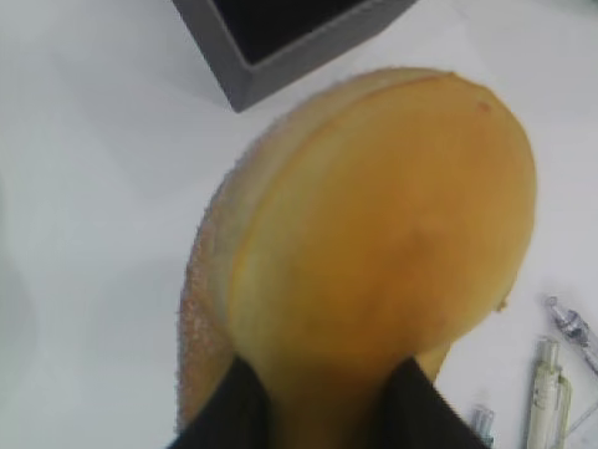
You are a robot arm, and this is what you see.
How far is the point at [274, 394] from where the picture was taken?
101 mm
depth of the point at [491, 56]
266 mm
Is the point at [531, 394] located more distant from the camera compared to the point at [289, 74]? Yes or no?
Yes
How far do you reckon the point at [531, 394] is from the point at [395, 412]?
212 mm
